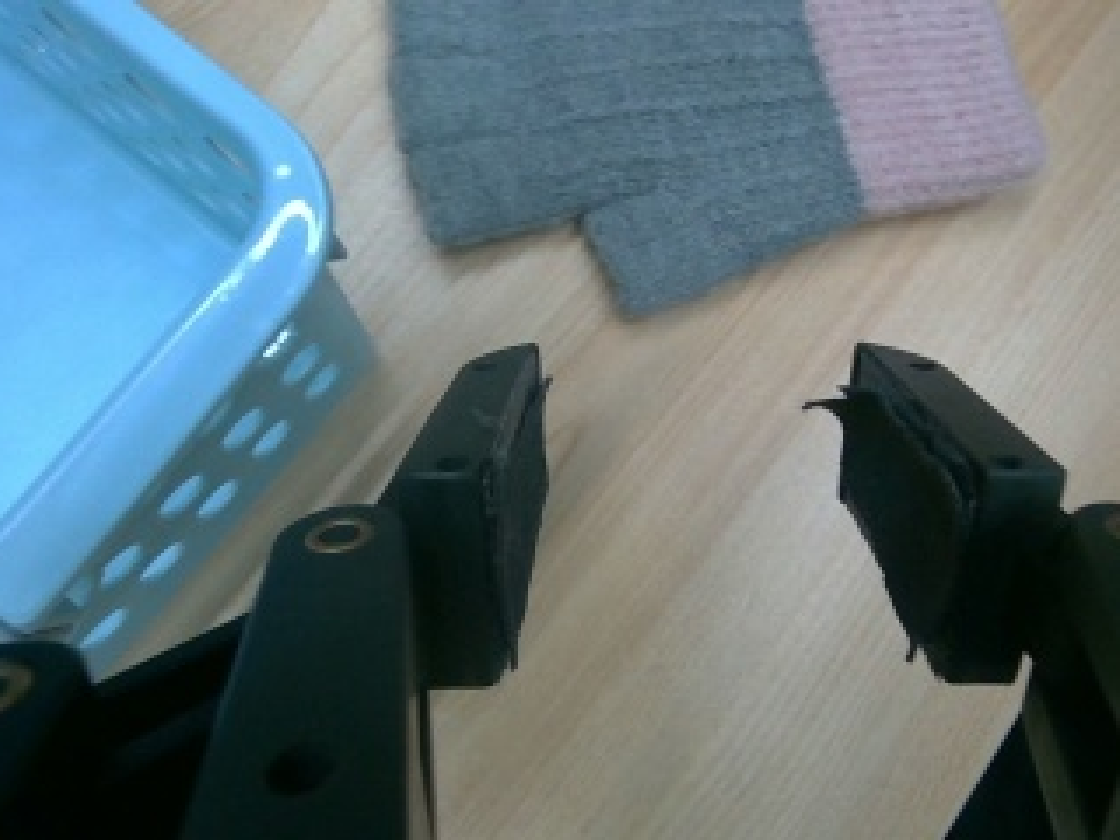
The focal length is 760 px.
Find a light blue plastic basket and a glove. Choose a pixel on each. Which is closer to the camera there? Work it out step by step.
Light blue plastic basket: pixel (166, 428), depth ≈ 9.0 cm
Glove: pixel (694, 124), depth ≈ 19.6 cm
Depths: 9.0 < 19.6
Closer: light blue plastic basket
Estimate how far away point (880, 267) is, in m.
0.196
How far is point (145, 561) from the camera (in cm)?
13.2
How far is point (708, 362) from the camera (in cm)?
18.6
